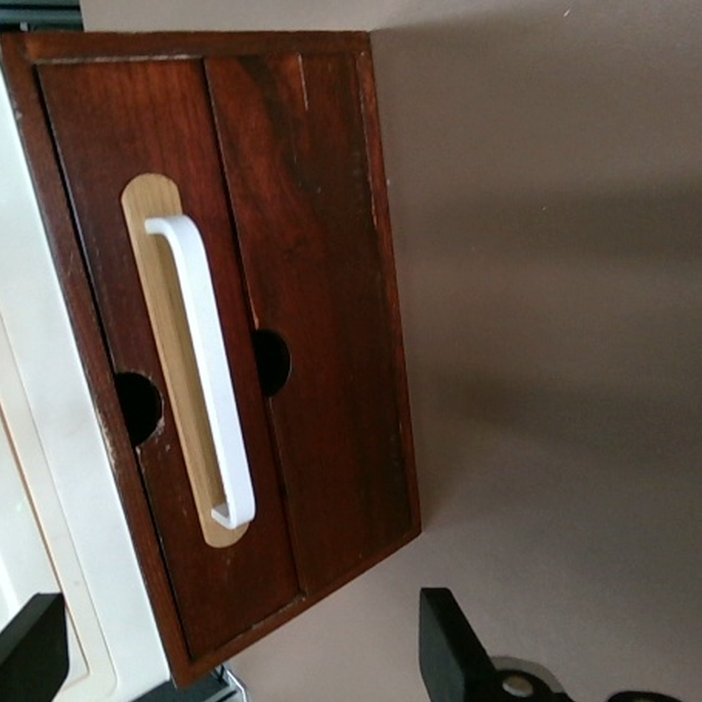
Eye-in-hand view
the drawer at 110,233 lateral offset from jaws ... Left 0.069 metres.
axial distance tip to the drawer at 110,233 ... 0.138 metres.
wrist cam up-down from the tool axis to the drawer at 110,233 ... Up 0.100 metres.
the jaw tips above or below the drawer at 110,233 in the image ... Below.
